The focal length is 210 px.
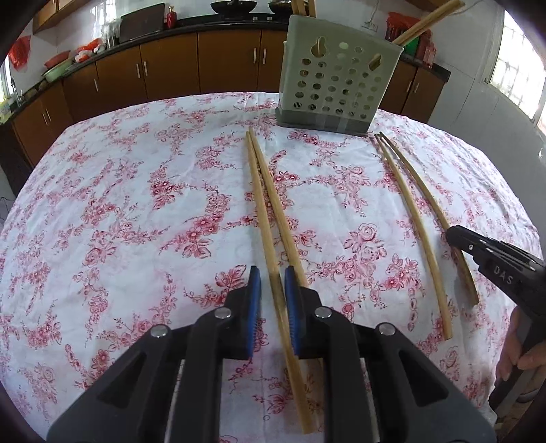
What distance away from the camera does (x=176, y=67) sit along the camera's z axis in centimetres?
87.0

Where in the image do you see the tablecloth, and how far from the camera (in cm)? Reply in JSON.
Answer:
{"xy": [136, 204], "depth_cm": 14.3}

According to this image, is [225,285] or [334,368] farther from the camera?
[225,285]

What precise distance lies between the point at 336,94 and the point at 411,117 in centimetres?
166.1

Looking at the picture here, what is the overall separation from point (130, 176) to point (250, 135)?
0.415 ft

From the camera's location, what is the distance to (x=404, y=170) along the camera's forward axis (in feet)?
0.68

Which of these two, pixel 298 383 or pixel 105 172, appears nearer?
pixel 298 383

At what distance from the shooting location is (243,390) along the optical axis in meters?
0.08

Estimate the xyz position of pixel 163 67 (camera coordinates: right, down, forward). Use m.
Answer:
(-0.626, -0.901, 0.845)

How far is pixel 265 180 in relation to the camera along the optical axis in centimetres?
16.4

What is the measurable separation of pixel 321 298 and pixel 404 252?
3.16 inches

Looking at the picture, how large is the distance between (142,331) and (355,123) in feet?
0.94

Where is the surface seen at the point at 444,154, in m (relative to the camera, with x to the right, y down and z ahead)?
(0.313, -0.122, 0.269)

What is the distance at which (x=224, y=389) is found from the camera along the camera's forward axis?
0.08 metres

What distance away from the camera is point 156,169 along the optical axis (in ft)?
0.55

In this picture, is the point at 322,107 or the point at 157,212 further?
the point at 322,107

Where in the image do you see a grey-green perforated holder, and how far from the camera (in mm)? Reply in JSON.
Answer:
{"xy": [341, 78], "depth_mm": 174}

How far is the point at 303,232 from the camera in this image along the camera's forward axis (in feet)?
0.47

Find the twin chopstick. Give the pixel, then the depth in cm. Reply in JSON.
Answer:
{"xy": [274, 204], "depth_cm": 15.0}

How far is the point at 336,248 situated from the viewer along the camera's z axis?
13.7cm
